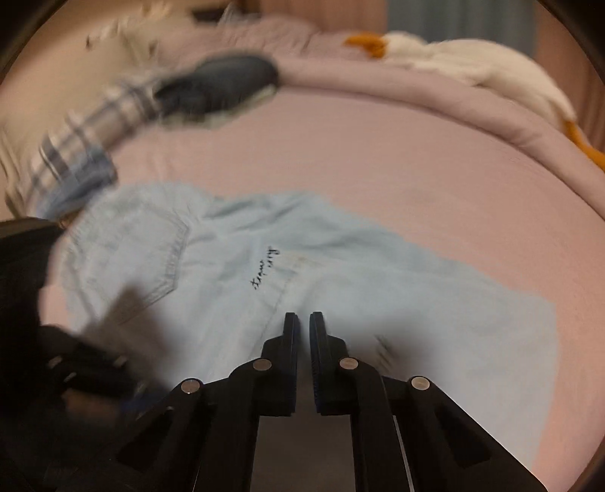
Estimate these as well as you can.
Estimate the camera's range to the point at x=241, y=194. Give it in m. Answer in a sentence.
Relative to the camera, the point at x=241, y=194 sits at a depth of 0.238 meters.
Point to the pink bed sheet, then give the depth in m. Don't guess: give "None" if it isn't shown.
x=378, y=159, 0.248 meters
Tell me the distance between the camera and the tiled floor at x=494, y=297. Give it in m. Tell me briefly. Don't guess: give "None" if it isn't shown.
None
